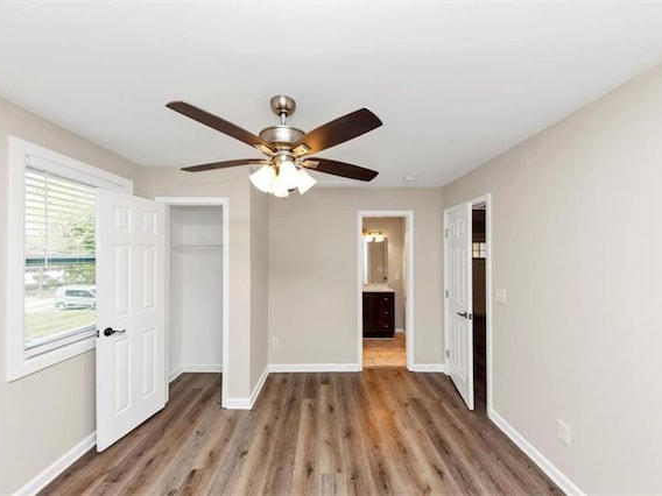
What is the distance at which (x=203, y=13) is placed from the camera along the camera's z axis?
115cm

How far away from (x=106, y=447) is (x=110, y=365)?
0.63m

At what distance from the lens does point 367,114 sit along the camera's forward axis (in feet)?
3.83

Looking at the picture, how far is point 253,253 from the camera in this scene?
332 cm

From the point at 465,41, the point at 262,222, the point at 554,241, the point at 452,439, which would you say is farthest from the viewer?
the point at 262,222

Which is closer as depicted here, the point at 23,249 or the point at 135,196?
the point at 23,249

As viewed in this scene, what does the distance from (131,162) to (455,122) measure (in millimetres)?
2838

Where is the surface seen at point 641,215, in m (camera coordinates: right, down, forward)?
(1.53, -0.16, 1.62)

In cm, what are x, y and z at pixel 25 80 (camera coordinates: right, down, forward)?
(-158, -86, 160)

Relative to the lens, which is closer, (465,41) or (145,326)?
(465,41)

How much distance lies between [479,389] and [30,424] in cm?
405

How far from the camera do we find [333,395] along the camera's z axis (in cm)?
346

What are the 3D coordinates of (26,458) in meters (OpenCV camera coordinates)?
(-1.89, 1.30, 1.92)

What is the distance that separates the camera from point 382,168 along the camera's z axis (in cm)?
325

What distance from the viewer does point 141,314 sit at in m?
2.77

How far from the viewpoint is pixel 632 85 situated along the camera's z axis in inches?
65.2

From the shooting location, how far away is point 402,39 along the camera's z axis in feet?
4.30

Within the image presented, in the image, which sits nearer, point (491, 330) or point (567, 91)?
point (567, 91)

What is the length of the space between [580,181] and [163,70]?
2420 millimetres

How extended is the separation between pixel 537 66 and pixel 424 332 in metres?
3.36

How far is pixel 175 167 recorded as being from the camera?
10.2ft

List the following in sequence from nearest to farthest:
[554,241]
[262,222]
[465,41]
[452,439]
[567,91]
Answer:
[465,41]
[567,91]
[554,241]
[452,439]
[262,222]

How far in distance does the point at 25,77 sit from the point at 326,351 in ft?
12.3
